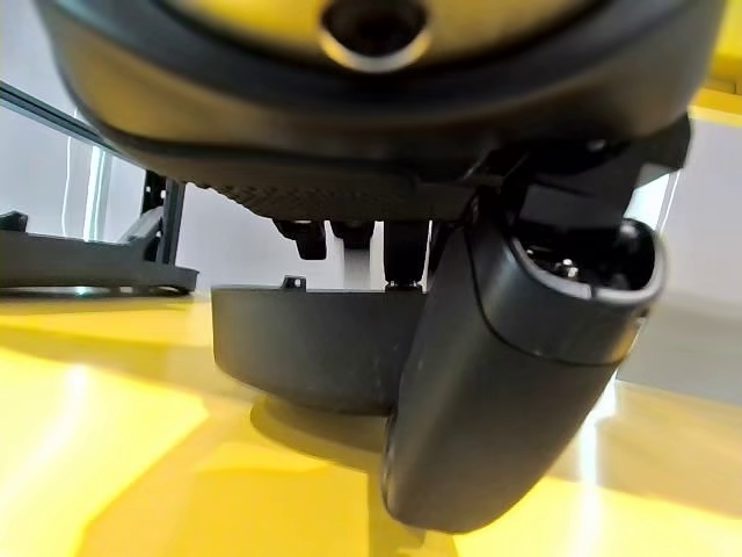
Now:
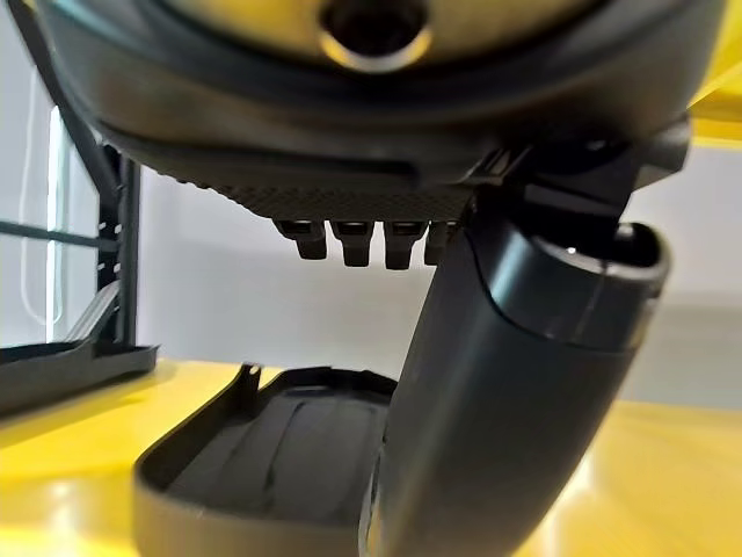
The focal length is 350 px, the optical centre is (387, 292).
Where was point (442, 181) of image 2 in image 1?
on the gripper
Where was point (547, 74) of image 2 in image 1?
on the gripper
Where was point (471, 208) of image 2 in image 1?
on the gripper
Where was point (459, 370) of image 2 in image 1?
on the gripper
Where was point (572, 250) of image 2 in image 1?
on the gripper
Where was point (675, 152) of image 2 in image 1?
on the gripper
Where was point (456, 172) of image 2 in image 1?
on the gripper
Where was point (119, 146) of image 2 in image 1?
on the gripper
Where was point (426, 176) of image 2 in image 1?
on the gripper
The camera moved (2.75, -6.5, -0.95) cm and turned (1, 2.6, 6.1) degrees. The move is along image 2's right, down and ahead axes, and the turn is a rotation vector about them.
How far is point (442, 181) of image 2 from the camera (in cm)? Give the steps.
In image 1: it moves with the camera, so can't triangulate
Depth by eye ≈ 6.5 cm
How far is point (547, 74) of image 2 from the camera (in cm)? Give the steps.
In image 1: it moves with the camera, so can't triangulate
Depth by eye ≈ 4.8 cm
